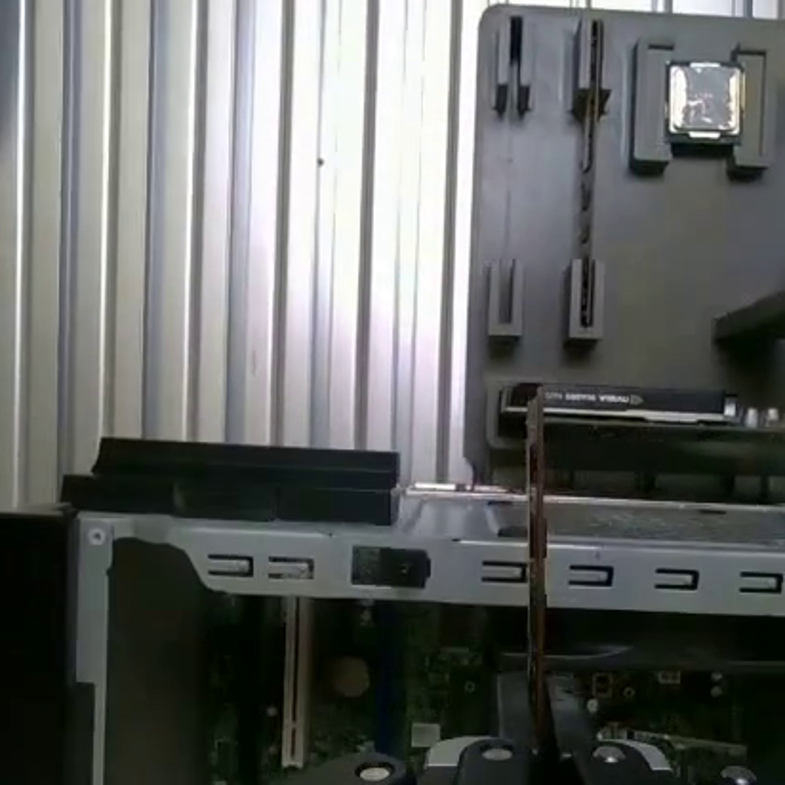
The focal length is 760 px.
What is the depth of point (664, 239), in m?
0.350
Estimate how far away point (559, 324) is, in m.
0.349
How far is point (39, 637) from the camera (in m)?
0.189
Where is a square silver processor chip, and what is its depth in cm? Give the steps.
Location: (704, 90)
Edge pixels: (704, 63), (704, 141)
Size in the image = 141 − 63 = 78 px
True size ≈ 3.5 cm
Distance = focal length × true size ÷ size in the image = 760 × 3.5 ÷ 78 = 34.1 cm
